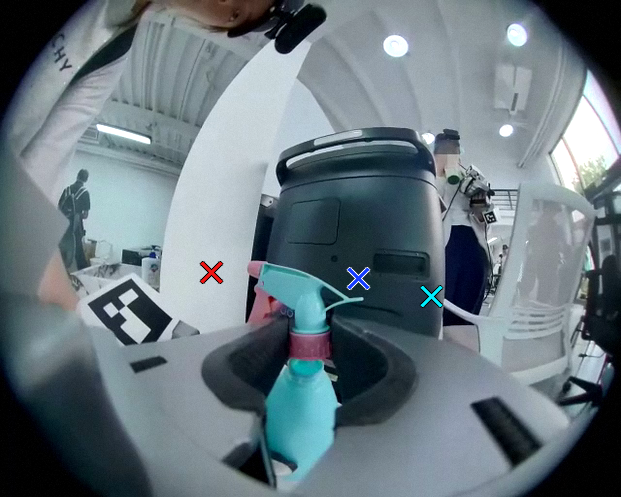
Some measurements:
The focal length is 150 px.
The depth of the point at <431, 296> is 25.5 centimetres.
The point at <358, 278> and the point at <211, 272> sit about 36.7 centimetres from each other.
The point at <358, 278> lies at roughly 31.0 centimetres from the camera.
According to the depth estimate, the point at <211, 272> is 33.9 centimetres from the camera.
